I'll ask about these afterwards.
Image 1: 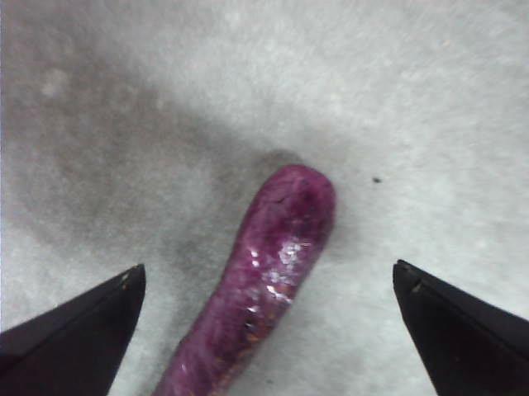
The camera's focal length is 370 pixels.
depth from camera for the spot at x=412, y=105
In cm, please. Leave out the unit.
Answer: 18.5
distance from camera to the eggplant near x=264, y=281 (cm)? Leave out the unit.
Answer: 16.1
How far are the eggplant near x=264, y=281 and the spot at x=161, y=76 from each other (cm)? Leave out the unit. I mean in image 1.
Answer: 11.9
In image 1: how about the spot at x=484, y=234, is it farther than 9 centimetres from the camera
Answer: Yes.
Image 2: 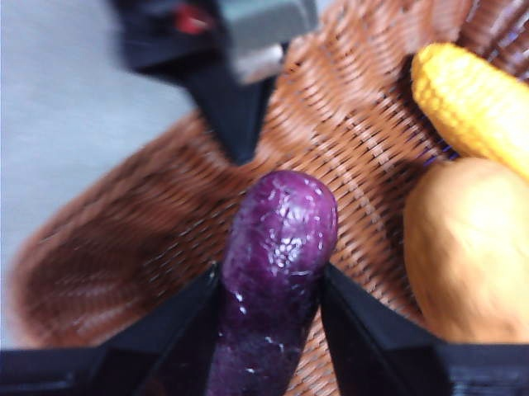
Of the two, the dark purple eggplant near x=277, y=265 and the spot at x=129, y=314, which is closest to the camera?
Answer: dark purple eggplant near x=277, y=265
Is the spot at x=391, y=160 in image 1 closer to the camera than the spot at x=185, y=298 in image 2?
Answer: No.
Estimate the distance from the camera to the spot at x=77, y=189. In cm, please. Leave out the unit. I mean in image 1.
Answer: 20.6
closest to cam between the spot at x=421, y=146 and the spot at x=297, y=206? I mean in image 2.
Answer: spot at x=297, y=206
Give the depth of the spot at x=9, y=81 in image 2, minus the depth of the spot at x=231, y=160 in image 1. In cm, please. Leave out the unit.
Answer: 15.8
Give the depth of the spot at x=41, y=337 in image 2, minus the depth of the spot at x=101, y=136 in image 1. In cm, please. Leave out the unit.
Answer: -3.4
